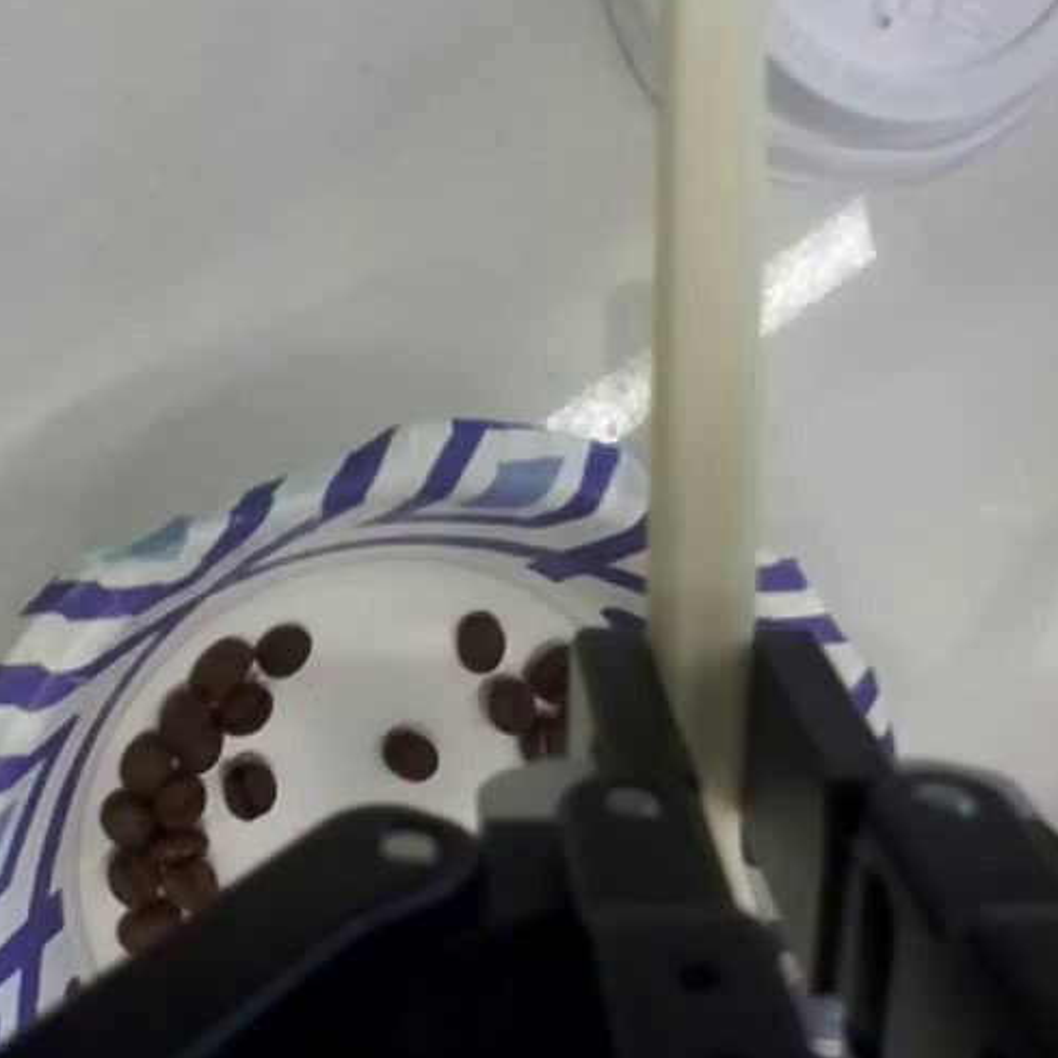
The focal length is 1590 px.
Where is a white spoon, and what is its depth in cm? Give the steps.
Pixel: (708, 291)
Edges: (651, 403), (759, 406)
Apparent span = sqrt((759 - 651)^2 + (406 - 403)^2) = 108 px
Actual span: about 1.1 cm
Distance from the camera = focal length * actual span / apparent span = 1590 * 1.1 / 108 = 16.2 cm
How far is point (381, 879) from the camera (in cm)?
11.5
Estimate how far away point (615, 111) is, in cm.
24.1
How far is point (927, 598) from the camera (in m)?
0.276
